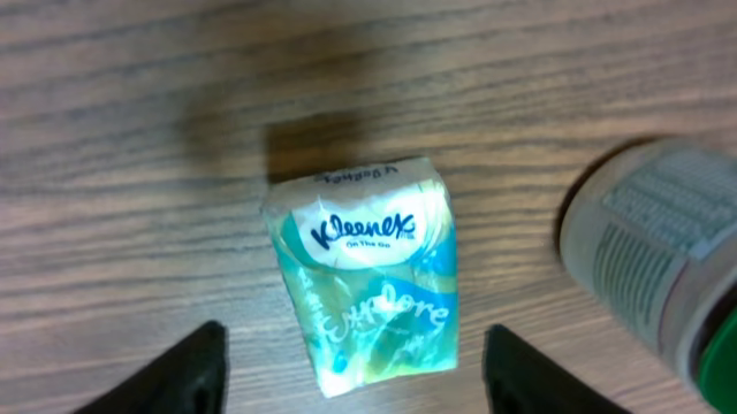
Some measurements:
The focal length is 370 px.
Input: Pulling a string tight with the bottle at (648, 229) as the anchor and the Kleenex pack at (362, 228) as the far end, which way does it stretch in the image, right or left? Answer in JSON.
Output: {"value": "left"}
Input: Would a robot that believes the bottle at (648, 229) is further left than the Kleenex pack at (362, 228) in this view be mistaken? Answer in JSON.
Output: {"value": "yes"}
